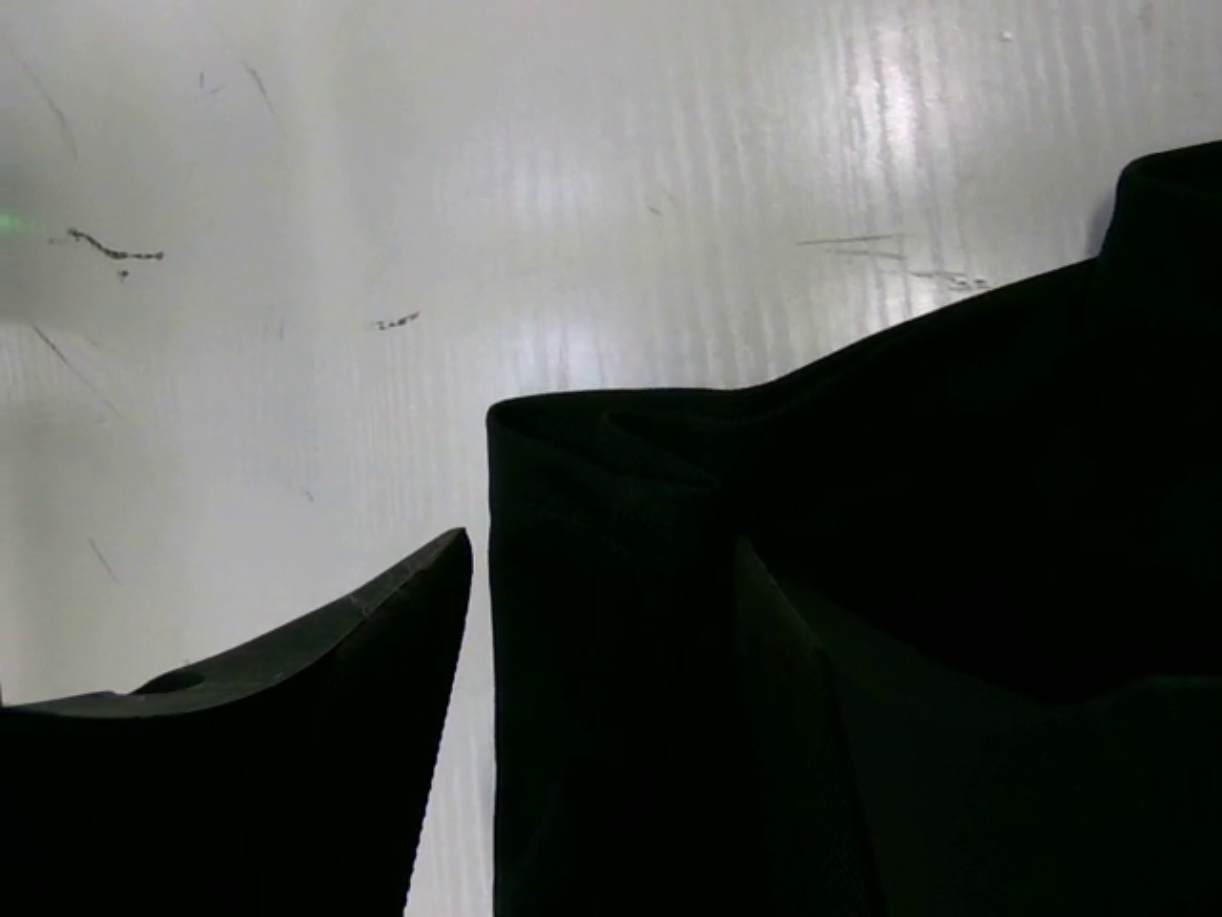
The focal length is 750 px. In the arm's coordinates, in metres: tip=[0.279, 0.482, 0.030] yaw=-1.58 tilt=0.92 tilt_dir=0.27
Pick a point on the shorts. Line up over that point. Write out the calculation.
Shorts: pixel (953, 480)
Where the gripper would land: (607, 546)
Error right in the image ≈ 0.066 m
Error up in the image ≈ 0.016 m
Image right, in the arm's axes = (cos(yaw), sin(yaw)) = (cos(-1.58), sin(-1.58)) = (-0.009, -1.000)
Image up, in the arm's axes = (-sin(yaw), cos(yaw)) = (1.000, -0.009)
Move = error right · image right + error up · image up = 0.066 · (-0.009, -1.000) + 0.016 · (1.000, -0.009) = (0.015, -0.066) m
Goal = tip + move = (0.279, 0.482) + (0.015, -0.066) = (0.294, 0.416) m
Distance to move = √(0.015² + (-0.066)²) = 0.068 m
Lined up already (within 0.02 m)? 0.068 ≥ 0.02, so no
